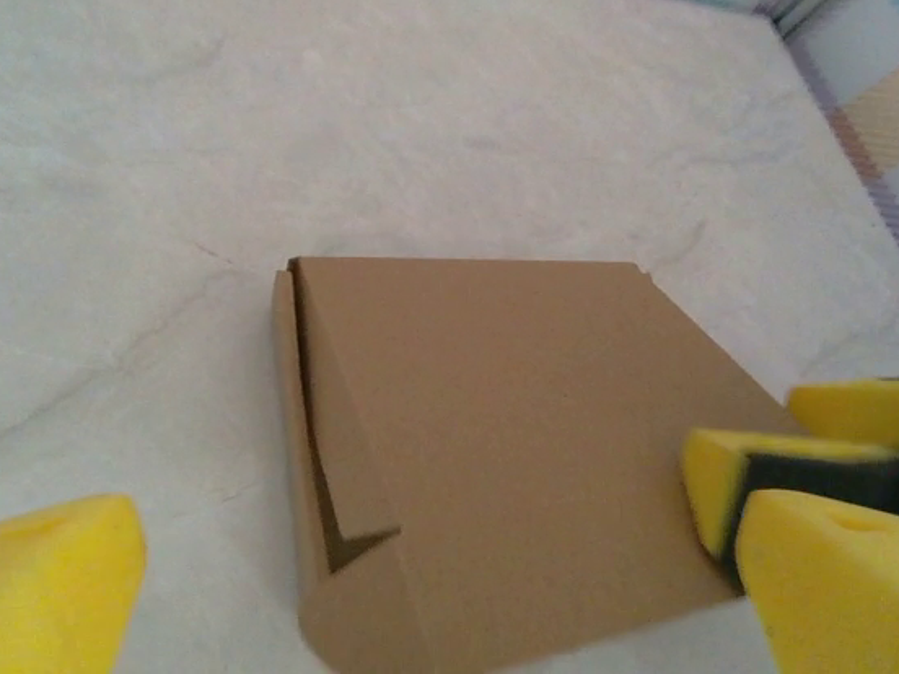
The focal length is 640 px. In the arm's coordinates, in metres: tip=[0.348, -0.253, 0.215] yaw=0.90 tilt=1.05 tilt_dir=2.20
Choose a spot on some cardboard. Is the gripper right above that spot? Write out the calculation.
Cardboard: at (489, 414)
Going straight down, the gripper lands at: (229, 615)
Error right in the image ≈ 0.065 m
Error up in the image ≈ 0.059 m
Image right, in the arm's axes = (cos(yaw), sin(yaw)) = (cos(0.90), sin(0.90)) = (0.622, 0.783)
Image up, in the arm's axes = (-sin(yaw), cos(yaw)) = (-0.783, 0.622)
Move = error right · image right + error up · image up = 0.065 · (0.622, 0.783) + 0.059 · (-0.783, 0.622) = (-0.006, 0.088) m
Target = tip + move = (0.348, -0.253) + (-0.006, 0.088) = (0.342, -0.165) m
Distance to move = √((-0.006)² + 0.088²) = 0.088 m
Lined up (within 0.02 m)? 0.088 ≥ 0.02, so no
